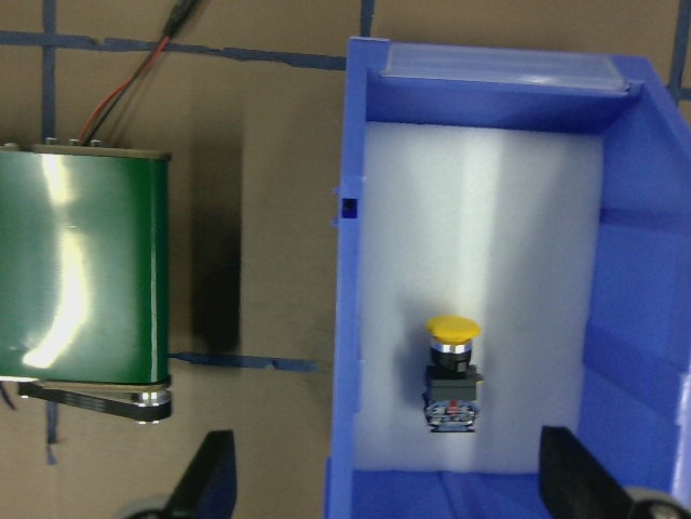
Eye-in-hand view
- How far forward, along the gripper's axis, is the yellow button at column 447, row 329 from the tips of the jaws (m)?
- 0.200 meters
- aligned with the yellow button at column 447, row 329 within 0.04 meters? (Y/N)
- N
